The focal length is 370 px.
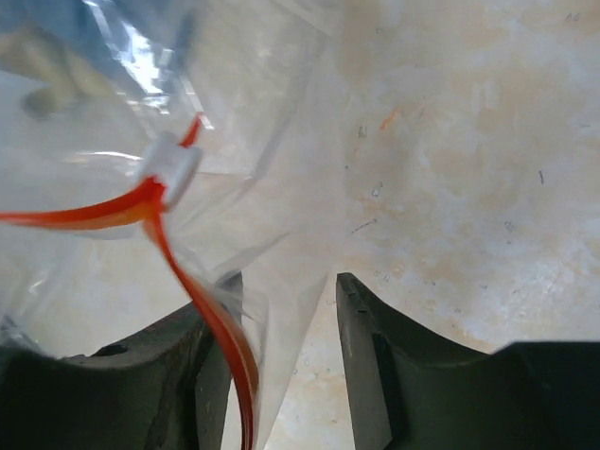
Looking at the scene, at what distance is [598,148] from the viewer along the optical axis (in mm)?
193

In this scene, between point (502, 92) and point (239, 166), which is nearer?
point (502, 92)

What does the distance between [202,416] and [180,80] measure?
26.4 cm

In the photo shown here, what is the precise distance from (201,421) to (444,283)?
182 mm

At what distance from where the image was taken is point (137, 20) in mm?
271

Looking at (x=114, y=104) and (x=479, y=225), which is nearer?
(x=479, y=225)

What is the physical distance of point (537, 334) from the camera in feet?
0.695

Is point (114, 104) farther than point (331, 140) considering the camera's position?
Yes

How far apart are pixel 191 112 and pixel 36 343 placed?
305 millimetres

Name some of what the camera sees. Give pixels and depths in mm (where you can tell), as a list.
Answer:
- slider (168,164)
- zipper (200,301): 106 mm

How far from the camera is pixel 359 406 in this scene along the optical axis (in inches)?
4.22

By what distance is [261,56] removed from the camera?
0.849 feet

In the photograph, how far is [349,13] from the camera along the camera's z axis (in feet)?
0.767

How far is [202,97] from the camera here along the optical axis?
0.280 metres

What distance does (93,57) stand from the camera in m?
0.286

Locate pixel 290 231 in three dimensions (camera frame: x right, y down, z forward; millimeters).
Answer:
(-7, 4, 264)

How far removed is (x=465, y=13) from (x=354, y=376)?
208mm

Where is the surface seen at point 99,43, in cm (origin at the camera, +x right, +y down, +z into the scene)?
(-15.2, -13.8, 27.9)
